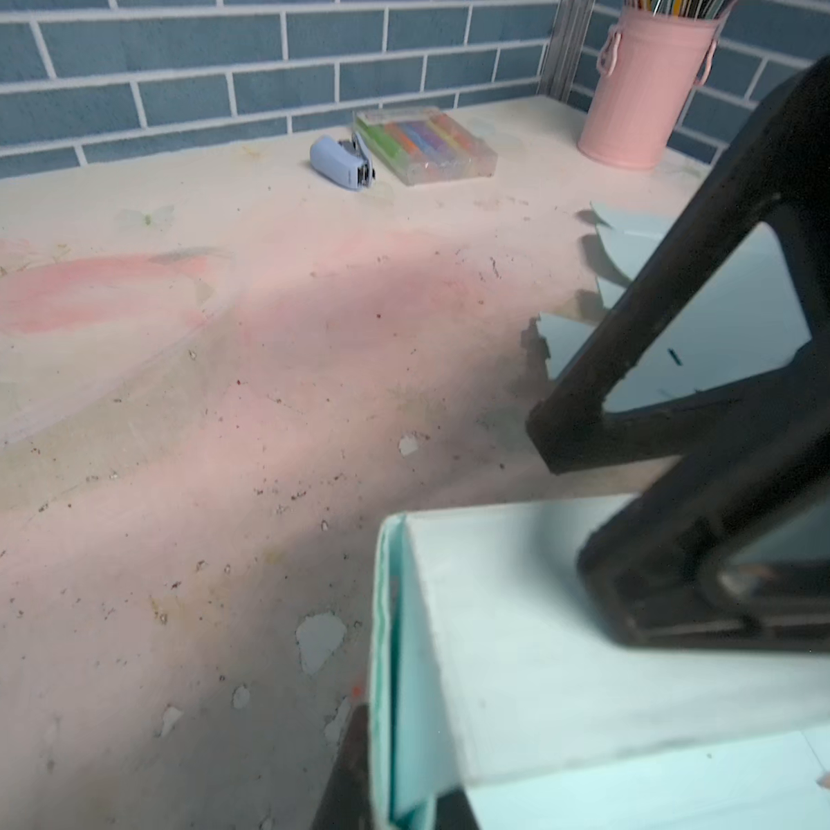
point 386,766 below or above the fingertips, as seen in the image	below
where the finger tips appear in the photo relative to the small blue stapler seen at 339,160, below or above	below
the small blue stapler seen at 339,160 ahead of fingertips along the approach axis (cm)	42.1
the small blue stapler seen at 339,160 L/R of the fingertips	left
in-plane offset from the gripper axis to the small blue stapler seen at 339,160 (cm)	left 3.8 / up 12.0
